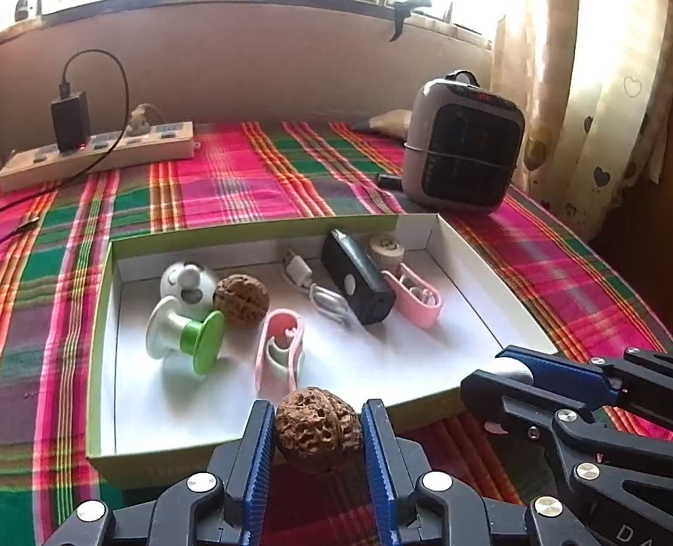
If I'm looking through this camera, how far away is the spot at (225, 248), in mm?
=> roughly 233 millimetres
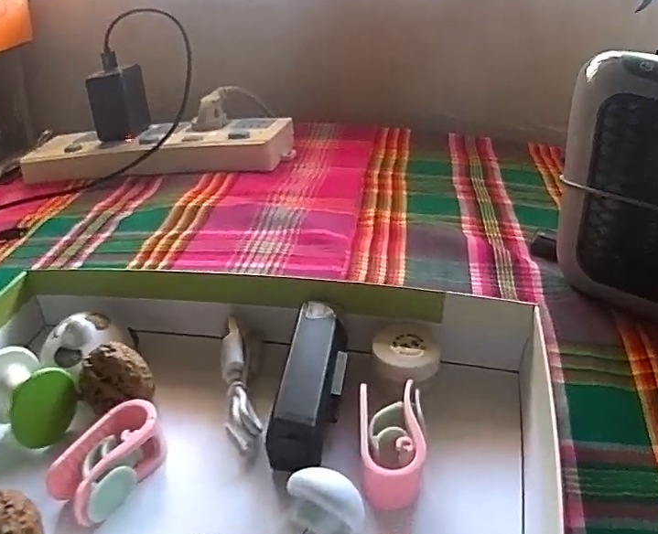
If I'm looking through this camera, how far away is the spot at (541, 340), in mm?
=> roughly 191 millimetres
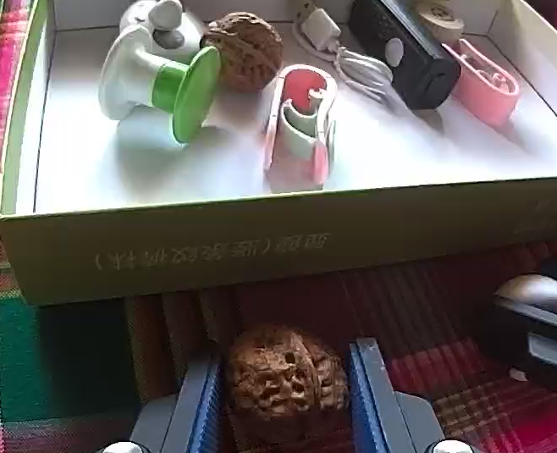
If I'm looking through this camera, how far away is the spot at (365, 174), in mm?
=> roughly 181 millimetres
